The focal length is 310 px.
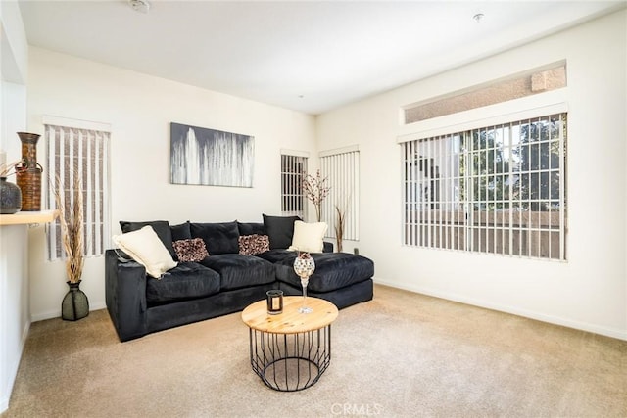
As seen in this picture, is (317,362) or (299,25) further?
(299,25)

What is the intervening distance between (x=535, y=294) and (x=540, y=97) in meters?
1.96

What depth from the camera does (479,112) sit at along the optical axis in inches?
138

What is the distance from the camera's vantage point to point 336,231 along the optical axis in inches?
202

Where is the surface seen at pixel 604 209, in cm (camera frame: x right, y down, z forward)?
(255, 0, 271)

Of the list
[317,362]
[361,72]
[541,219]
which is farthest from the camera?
[361,72]

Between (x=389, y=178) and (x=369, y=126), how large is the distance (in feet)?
2.94

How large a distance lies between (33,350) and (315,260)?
2506mm

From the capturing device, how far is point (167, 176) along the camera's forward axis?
403 centimetres

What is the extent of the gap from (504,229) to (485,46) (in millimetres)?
1941

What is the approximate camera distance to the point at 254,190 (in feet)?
16.1

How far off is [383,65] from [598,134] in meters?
2.18

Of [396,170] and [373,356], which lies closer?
[373,356]

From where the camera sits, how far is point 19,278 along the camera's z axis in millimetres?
2381

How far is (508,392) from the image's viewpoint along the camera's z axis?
1.88 metres

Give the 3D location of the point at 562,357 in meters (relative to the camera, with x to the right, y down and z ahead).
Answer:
(1.85, 1.11, 2.30)

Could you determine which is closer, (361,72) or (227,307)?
(227,307)

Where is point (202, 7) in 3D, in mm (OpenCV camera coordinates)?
(-921, -1672, 2562)

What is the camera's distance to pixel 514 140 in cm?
328

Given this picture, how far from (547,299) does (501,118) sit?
1.89m

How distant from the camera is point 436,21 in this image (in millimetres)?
2766

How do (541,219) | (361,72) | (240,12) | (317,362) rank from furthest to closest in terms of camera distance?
1. (361,72)
2. (541,219)
3. (240,12)
4. (317,362)

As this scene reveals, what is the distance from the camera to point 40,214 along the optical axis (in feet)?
5.57
